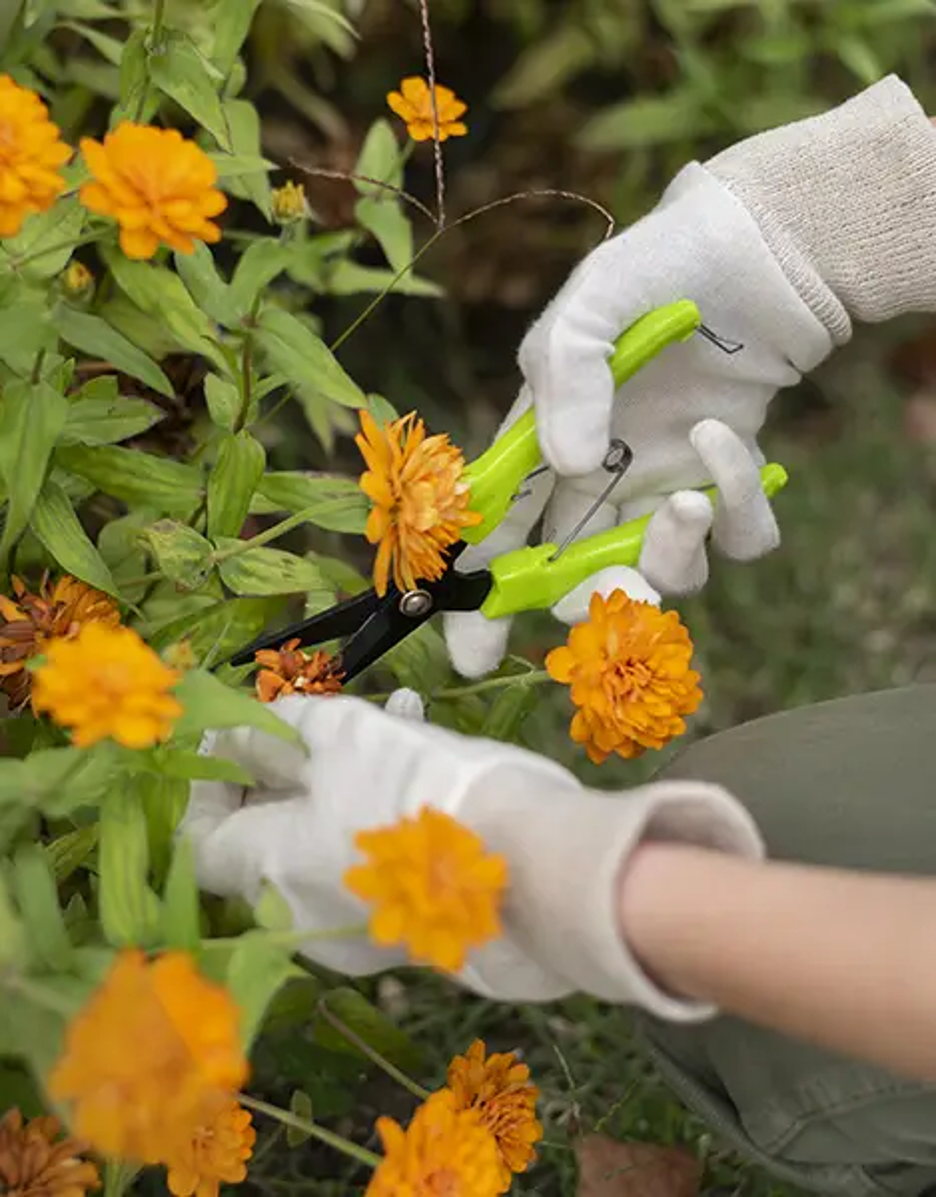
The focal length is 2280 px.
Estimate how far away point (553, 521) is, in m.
0.909
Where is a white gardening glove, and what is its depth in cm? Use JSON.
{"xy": [479, 797], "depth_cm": 66.9}
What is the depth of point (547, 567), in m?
0.849
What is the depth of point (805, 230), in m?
0.887
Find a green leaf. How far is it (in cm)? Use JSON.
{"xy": [126, 874], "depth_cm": 70.3}
